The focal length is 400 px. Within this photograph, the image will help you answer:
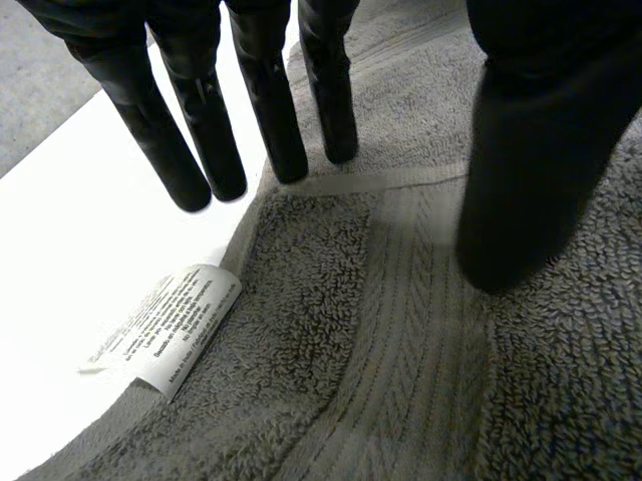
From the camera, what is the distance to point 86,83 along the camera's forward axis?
2.081 ft

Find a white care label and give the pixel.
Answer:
(166, 325)

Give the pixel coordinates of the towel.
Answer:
(402, 351)

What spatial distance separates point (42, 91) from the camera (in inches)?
22.93

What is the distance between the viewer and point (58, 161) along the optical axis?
46.7cm

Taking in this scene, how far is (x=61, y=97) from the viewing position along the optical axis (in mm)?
604

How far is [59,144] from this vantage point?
1.716 feet

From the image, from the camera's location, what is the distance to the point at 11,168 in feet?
1.816
